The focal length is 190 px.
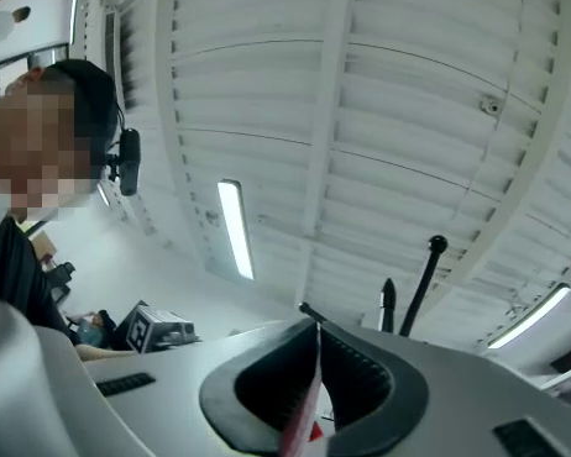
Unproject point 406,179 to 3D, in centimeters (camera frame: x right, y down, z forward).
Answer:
(84.7, -35.7, 112.5)

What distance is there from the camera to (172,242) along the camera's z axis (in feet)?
11.019

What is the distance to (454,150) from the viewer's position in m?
0.851

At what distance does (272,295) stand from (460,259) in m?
2.361

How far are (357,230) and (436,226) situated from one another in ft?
2.221

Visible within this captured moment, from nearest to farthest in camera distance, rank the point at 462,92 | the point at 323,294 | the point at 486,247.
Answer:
the point at 462,92, the point at 486,247, the point at 323,294

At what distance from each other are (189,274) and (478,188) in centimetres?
365.2

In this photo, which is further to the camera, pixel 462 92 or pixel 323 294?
pixel 323 294

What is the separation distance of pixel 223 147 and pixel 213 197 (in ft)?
2.110

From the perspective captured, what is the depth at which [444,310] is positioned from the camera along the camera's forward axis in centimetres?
157.8

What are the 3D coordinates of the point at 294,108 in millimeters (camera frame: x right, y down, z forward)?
(39, -874, 1222)

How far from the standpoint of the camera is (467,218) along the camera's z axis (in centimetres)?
101.0

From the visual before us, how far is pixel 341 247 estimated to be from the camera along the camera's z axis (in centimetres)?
160.4

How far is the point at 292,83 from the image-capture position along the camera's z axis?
1126mm

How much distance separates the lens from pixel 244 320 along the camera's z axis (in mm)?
2339

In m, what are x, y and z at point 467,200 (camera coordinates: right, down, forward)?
(1.313, -0.211, 0.953)

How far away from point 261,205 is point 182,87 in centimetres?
146.1

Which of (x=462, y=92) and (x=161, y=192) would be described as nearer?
(x=462, y=92)

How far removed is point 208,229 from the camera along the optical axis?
256.9 centimetres

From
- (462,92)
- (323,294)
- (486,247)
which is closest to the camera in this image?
(462,92)

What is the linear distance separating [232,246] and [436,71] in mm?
2079

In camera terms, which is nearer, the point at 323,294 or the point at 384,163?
the point at 384,163

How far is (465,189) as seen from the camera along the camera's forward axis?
927 millimetres
